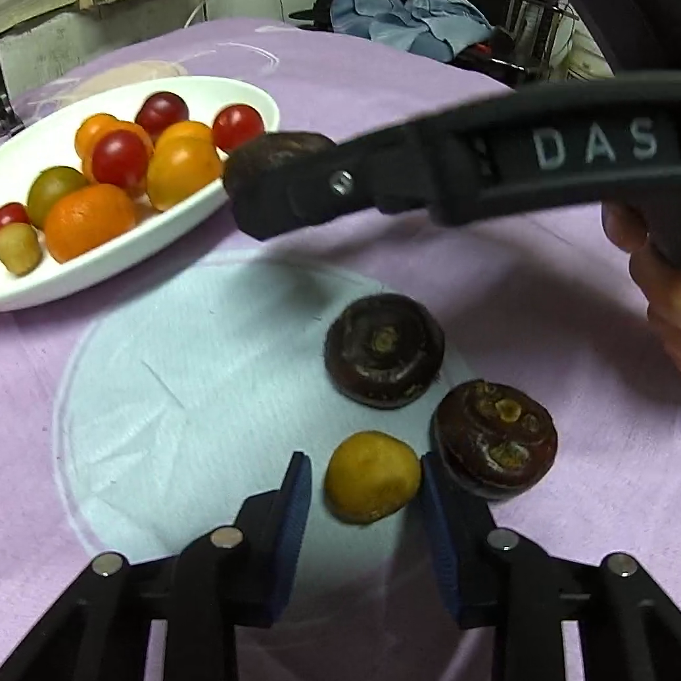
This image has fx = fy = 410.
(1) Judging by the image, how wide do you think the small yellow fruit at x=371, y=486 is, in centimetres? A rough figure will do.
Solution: ~3cm
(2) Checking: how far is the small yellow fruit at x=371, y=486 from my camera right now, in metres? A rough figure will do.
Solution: ~0.11m
